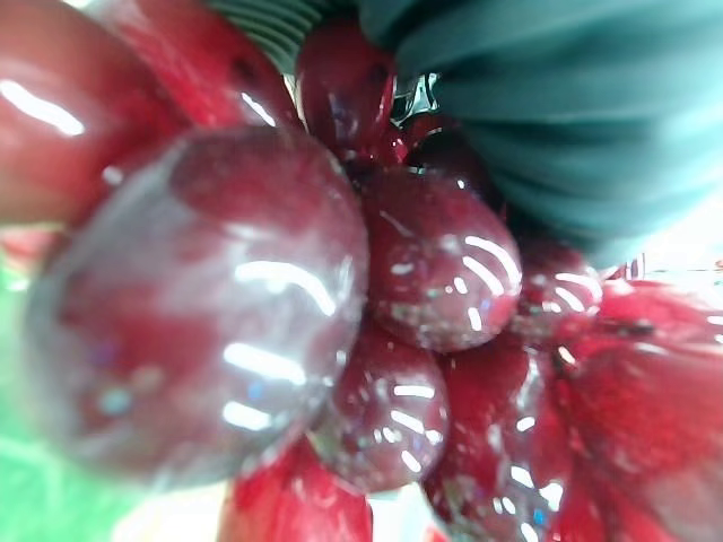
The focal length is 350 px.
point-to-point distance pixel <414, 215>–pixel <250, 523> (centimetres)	6
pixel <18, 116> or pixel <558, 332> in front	pixel <18, 116>
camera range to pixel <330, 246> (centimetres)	5
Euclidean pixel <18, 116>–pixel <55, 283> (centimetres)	2
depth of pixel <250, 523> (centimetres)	6
